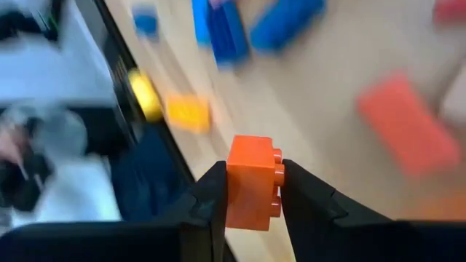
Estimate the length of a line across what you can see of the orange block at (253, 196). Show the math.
Real size ~ 4.1 cm
Edges: (251, 229), (257, 137)
Size in the image = sqrt((257 - 251)**2 + (229 - 137)**2) = 92 px
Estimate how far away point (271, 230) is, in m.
0.277
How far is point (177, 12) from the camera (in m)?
0.318
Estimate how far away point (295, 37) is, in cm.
21.4
